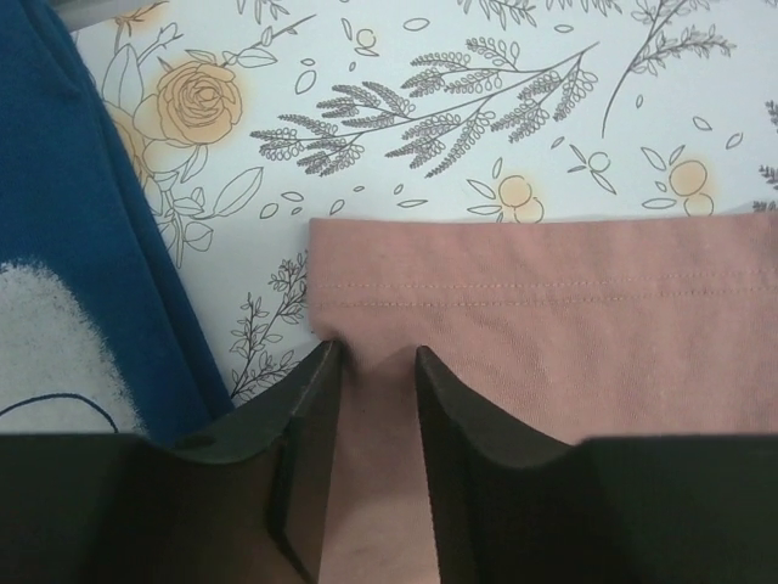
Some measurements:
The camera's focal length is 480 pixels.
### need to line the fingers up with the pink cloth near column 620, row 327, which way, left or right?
Right, as far as I can tell.

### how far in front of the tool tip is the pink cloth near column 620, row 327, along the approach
8 millimetres ahead.

